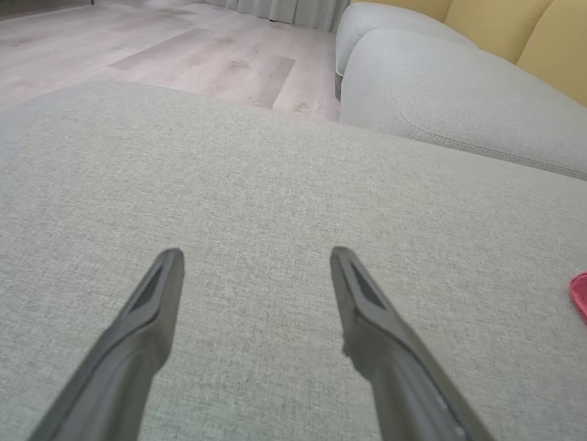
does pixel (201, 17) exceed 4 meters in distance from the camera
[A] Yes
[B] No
[B]
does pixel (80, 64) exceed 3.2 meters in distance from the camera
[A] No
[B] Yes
[A]
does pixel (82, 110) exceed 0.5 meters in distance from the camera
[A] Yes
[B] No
[B]
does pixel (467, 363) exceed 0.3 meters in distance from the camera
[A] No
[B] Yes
[A]
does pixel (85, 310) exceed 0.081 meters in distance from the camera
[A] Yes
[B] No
[A]
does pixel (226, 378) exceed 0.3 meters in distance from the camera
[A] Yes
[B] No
[B]
